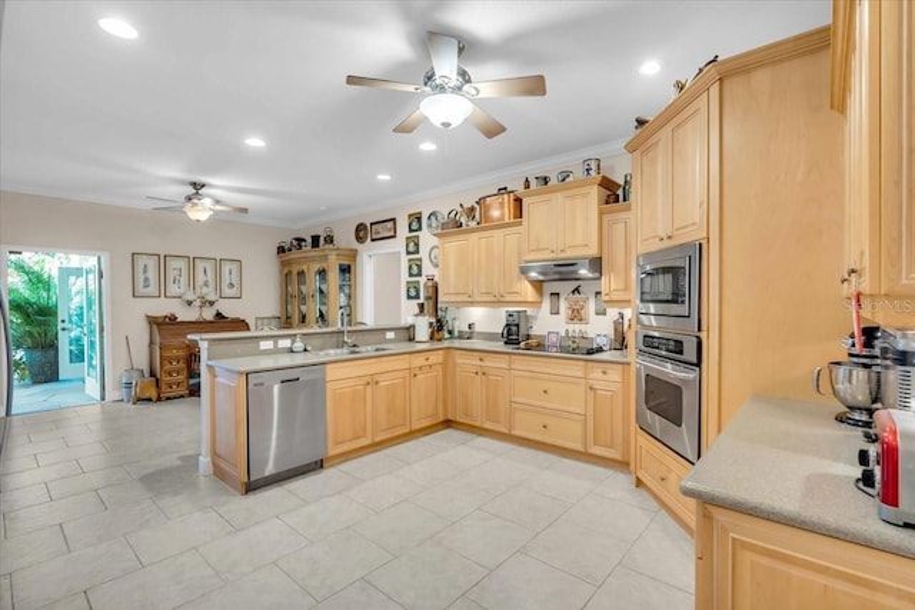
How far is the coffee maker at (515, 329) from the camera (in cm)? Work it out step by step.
Edges: (515, 309), (515, 345)
Physical span: about 38.4 cm
Span in pixels = 345 - 309 = 36 px
Focal length: about 420 px
Depth = focal length * physical span / span in pixels = 420 * 38.4 / 36 = 448.0 cm
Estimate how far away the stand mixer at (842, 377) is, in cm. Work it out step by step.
Edges: (863, 326), (863, 428)
Physical span: about 37.0 cm
Span in pixels = 428 - 326 = 102 px
Depth = focal length * physical span / span in pixels = 420 * 37.0 / 102 = 152.4 cm
